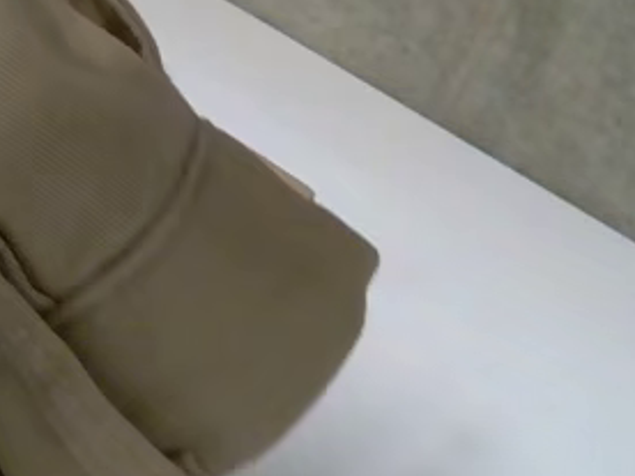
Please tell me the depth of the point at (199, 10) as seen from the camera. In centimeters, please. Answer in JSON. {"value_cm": 74.8}
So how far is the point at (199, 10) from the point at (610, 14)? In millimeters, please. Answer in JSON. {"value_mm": 315}
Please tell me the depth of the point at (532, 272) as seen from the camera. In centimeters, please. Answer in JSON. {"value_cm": 51.7}
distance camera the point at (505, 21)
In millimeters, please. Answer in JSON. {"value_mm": 685}
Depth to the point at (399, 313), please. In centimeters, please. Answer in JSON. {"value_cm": 40.8}
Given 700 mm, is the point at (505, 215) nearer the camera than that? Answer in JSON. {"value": true}
